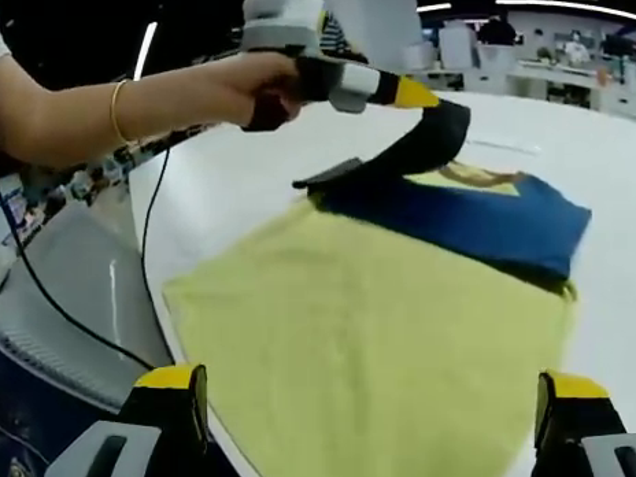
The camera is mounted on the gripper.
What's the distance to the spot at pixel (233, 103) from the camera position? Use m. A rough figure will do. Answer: 0.21m.
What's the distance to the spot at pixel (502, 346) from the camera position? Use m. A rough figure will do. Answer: 0.16m.
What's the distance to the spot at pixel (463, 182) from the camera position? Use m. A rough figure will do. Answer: 0.34m.
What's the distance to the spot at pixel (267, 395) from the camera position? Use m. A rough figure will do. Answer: 0.18m.
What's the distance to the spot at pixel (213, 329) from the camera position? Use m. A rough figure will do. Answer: 0.25m.
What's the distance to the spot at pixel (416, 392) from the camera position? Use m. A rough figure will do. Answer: 0.15m.
